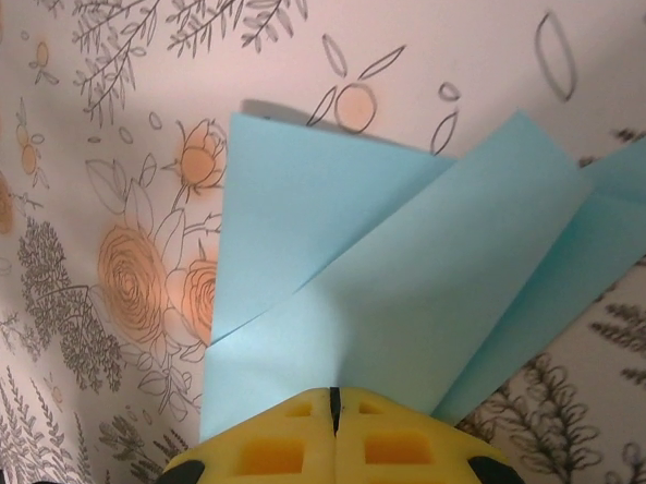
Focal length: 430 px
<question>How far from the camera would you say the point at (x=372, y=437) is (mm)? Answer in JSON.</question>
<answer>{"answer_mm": 70}</answer>
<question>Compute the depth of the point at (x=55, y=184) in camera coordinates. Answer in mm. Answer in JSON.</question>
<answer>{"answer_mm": 161}</answer>
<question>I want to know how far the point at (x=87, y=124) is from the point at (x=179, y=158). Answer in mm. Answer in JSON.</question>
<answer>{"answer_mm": 49}</answer>
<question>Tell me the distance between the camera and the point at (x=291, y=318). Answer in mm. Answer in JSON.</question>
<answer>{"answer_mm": 97}</answer>
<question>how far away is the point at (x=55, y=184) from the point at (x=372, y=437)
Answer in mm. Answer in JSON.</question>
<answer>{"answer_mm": 152}</answer>
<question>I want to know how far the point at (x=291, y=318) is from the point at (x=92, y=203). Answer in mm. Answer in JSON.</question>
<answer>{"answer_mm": 92}</answer>
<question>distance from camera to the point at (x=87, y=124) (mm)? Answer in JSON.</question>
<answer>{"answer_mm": 141}</answer>
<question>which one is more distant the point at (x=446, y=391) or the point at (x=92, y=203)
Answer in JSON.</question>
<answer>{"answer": "point at (x=92, y=203)"}</answer>
